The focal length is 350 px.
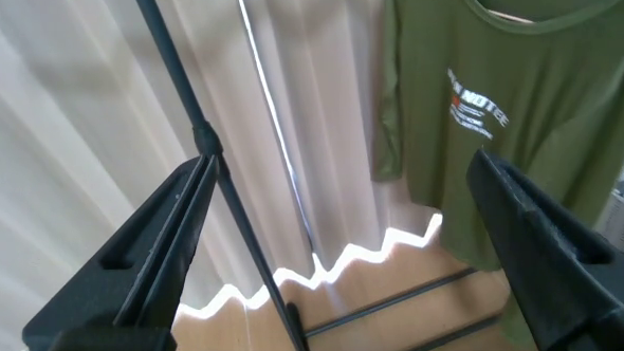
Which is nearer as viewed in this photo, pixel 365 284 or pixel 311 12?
pixel 311 12

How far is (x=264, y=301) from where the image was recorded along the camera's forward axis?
1.108 m

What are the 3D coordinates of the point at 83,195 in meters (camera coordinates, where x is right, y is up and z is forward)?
(-0.472, -0.040, 0.711)

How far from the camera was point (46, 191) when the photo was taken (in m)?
0.691

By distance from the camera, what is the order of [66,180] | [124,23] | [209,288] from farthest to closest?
[209,288], [66,180], [124,23]

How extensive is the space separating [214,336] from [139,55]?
0.844 metres

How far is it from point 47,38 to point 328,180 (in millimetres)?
607

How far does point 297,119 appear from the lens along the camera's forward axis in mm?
743

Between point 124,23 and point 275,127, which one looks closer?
point 124,23

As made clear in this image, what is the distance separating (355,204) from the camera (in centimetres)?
95.7

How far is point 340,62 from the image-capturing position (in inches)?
26.93

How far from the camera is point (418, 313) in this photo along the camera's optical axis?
1013 millimetres

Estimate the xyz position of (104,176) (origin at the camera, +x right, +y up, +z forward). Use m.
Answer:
(-0.419, -0.001, 0.697)

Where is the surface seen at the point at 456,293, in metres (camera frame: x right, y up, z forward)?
(0.437, -0.357, 1.031)

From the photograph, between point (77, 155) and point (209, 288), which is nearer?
point (77, 155)

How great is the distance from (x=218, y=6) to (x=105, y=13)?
16.9cm

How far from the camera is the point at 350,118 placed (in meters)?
0.778

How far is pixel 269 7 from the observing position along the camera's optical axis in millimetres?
584

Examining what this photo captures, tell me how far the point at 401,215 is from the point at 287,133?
0.497m

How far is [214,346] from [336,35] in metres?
0.933

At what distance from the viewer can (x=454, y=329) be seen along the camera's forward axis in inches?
37.95

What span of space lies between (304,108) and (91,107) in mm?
391

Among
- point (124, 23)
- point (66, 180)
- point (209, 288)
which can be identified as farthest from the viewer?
point (209, 288)
